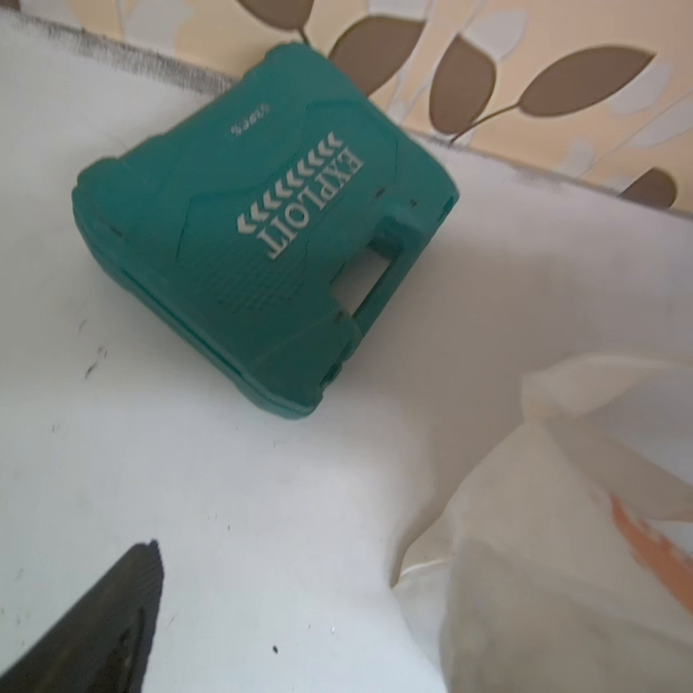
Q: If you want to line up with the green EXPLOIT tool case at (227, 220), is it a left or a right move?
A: Left, as far as I can tell.
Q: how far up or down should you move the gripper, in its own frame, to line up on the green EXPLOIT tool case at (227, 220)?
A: Go 0.043 meters up.
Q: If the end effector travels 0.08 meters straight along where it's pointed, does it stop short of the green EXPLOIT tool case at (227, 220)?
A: yes
